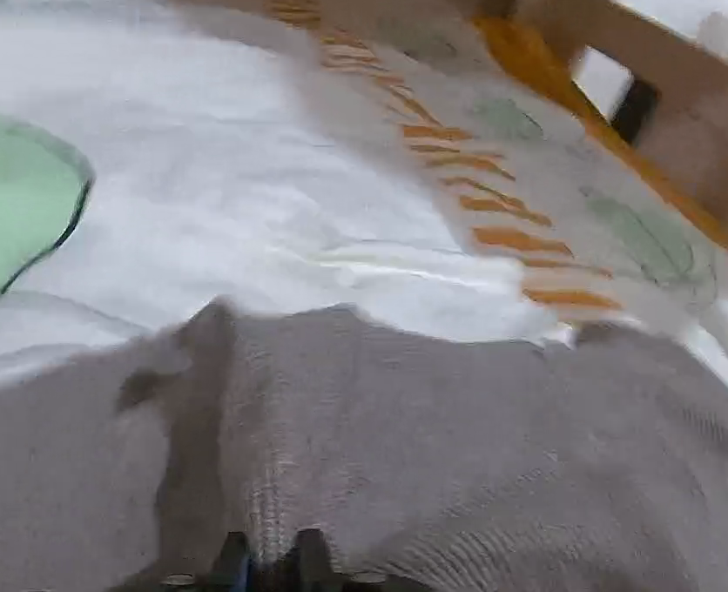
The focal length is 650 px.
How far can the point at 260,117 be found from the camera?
0.46 m

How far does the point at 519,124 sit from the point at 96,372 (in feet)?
2.32

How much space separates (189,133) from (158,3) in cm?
31.0

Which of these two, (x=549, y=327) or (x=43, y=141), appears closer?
(x=43, y=141)

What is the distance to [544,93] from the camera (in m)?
0.99

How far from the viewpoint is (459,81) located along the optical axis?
2.730 feet

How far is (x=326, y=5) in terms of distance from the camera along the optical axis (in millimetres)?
891

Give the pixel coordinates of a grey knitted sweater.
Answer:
(497, 448)

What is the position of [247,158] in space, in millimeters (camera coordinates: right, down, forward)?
(-69, -86, 387)

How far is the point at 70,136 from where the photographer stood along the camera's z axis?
33.2 cm

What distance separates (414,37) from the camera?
0.94 meters

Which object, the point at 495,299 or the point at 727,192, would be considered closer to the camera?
the point at 495,299

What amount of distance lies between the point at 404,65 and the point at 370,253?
517 millimetres

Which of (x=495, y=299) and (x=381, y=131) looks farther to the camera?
(x=381, y=131)

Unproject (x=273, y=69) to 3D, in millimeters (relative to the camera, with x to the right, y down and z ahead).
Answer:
(-70, -192, 518)

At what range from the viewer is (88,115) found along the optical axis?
0.36 metres

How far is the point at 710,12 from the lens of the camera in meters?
1.41

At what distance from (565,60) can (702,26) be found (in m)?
0.63
